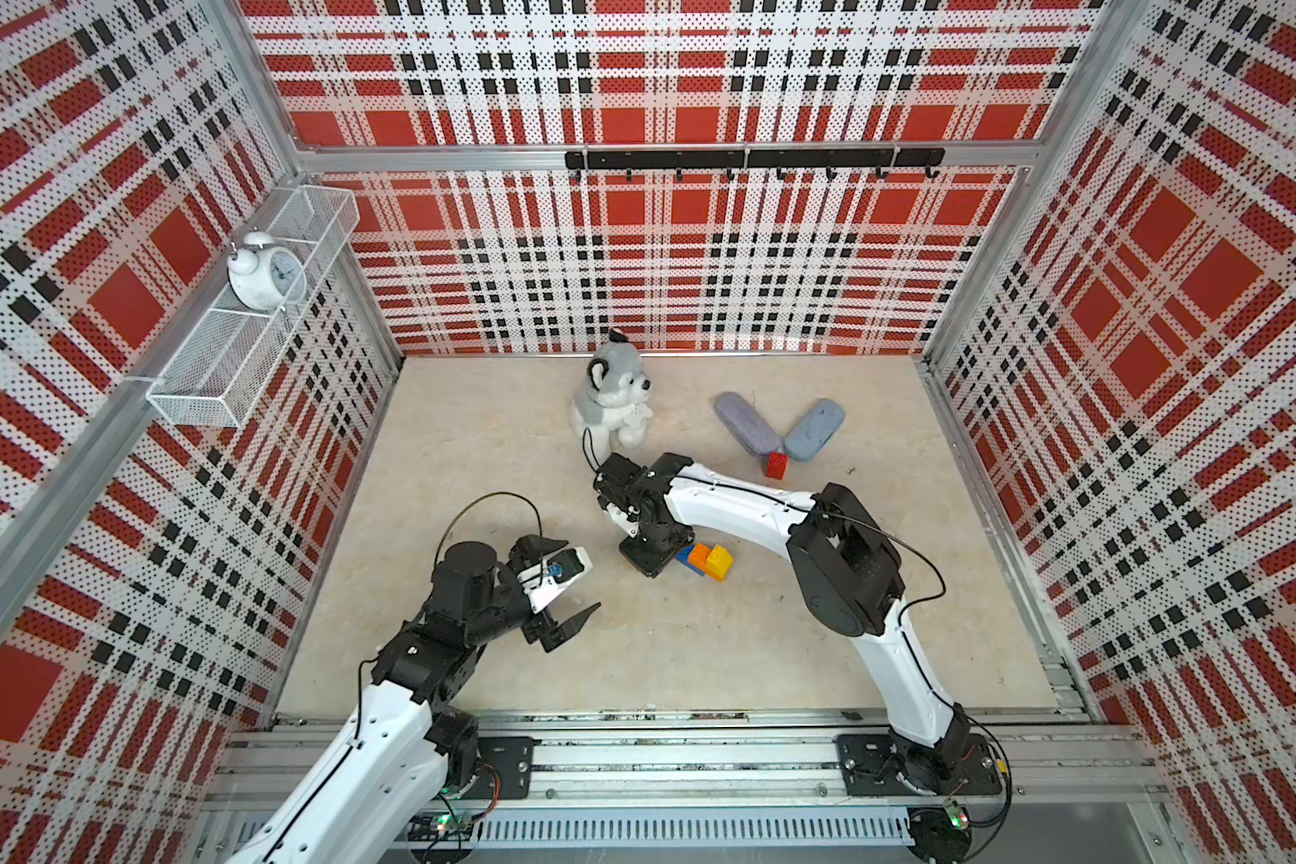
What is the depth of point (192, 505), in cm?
71.9
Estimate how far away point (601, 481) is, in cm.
79.3
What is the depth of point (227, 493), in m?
0.776
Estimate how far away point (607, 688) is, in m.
0.822
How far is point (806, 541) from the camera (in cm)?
53.6
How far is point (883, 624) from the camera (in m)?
0.565
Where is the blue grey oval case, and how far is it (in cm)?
(823, 417), 109.0 cm
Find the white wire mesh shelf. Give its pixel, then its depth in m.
(211, 378), 0.694 m
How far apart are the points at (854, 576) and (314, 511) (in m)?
0.883
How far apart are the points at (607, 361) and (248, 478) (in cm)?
55.3
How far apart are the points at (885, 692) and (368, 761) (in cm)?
52.4
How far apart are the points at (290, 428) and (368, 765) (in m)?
0.607
